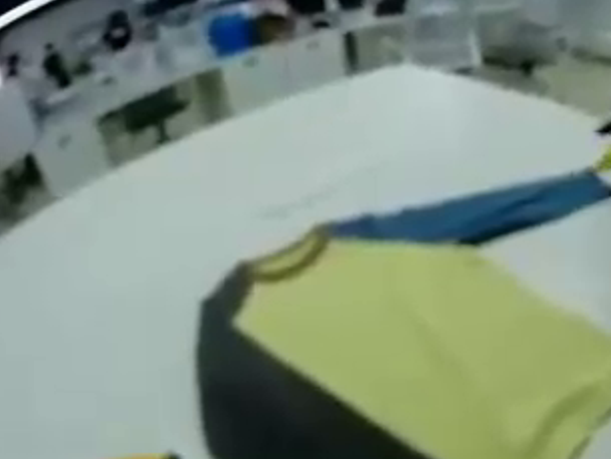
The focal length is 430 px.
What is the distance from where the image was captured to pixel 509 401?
315mm

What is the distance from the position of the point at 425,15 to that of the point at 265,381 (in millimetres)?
2606

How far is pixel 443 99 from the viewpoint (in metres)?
0.98

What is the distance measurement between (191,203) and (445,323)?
0.53 meters

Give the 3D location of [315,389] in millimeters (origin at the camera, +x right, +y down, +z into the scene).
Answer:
(6, 148, 380)

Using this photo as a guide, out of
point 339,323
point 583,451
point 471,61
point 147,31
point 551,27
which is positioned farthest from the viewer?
point 147,31

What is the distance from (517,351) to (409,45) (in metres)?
2.31

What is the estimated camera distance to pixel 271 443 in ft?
1.11

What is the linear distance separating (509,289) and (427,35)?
2.33 meters

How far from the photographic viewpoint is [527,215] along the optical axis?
526 mm

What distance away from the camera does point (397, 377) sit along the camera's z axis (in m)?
0.37

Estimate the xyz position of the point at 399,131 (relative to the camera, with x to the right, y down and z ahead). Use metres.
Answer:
(0.188, -0.206, 0.854)

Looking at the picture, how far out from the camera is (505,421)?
0.986ft

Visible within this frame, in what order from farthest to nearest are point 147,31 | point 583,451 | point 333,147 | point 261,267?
point 147,31, point 333,147, point 261,267, point 583,451

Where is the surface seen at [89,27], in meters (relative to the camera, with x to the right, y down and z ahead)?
(-3.527, -3.171, 5.511)

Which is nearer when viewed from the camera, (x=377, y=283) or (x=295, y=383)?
(x=295, y=383)

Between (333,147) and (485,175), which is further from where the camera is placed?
(333,147)

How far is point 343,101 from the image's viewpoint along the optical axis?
1.10 m

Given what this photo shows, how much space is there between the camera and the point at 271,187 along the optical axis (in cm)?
75.4

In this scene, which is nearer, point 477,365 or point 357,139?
point 477,365

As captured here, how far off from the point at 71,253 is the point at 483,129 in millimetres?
855

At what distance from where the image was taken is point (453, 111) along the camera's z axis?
0.90 m

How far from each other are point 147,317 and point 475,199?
0.49 meters
